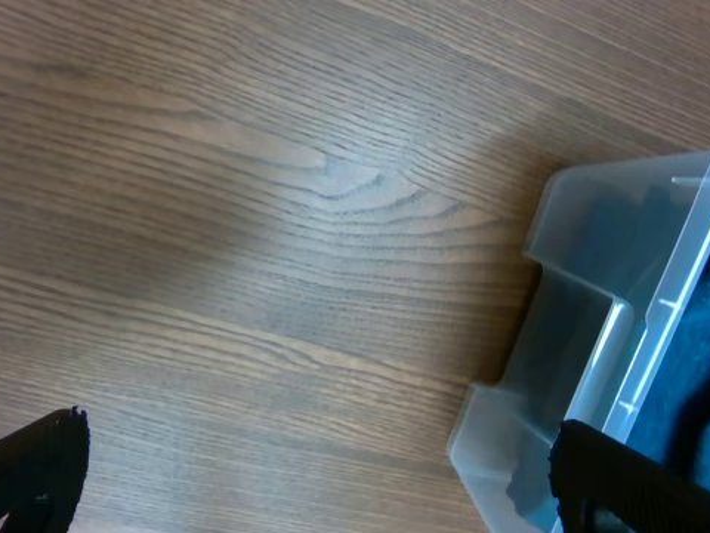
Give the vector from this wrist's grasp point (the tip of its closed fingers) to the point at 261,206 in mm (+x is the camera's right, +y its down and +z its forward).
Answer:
(-51, -72, 205)

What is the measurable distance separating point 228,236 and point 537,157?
0.713 ft

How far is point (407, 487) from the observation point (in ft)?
1.22

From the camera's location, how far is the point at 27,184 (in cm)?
26.2

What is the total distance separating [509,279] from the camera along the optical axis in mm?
356

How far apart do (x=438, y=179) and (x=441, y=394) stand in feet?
0.52

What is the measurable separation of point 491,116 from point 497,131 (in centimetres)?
1.1

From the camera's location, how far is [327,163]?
0.30 metres

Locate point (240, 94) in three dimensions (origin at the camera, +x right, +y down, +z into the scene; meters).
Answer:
(-0.069, -0.103, 0.283)

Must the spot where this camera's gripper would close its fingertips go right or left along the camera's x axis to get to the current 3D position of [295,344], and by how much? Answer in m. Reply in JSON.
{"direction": "left", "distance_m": 0.033}

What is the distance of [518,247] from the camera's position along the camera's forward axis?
0.35 metres

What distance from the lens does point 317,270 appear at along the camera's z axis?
31.7 centimetres

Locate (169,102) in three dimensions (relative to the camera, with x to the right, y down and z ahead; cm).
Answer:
(-10.9, -9.6, 27.3)

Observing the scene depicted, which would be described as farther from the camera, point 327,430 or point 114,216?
point 327,430

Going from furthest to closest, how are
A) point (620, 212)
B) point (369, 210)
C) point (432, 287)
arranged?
point (432, 287), point (369, 210), point (620, 212)

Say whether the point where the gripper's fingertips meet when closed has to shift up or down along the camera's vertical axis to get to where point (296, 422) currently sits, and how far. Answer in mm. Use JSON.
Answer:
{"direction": "down", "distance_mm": 76}

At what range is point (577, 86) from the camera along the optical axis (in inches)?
13.31

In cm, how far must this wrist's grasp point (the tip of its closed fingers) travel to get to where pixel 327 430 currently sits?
26.4

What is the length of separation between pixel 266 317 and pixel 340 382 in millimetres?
72

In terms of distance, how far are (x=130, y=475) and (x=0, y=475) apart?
289mm

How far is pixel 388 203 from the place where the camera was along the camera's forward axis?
0.32 meters

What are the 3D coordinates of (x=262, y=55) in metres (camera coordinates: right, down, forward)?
(-0.055, -0.125, 0.281)

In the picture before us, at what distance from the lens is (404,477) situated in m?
0.37

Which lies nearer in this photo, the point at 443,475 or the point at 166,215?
the point at 166,215

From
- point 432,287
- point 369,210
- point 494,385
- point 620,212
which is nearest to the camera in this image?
point 620,212

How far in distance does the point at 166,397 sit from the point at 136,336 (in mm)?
46

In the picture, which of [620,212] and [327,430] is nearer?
[620,212]
